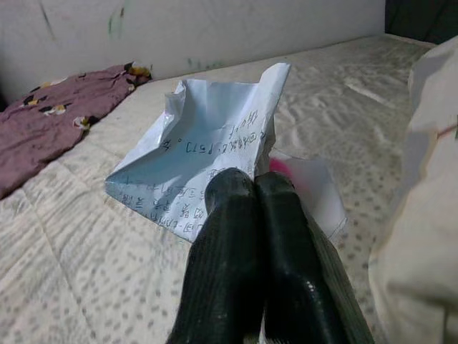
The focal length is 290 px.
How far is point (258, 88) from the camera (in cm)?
12.9
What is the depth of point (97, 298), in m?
0.31
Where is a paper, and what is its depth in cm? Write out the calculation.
Location: (213, 127)
Edges: (154, 221), (251, 84)
Apparent size = sqrt((251 - 154)^2 + (221 - 84)^2) = 168 px
True size ≈ 7.9 cm
Distance from the camera = focal length * true size / apparent size = 290 * 7.9 / 168 = 13.6 cm
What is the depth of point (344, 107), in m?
0.63
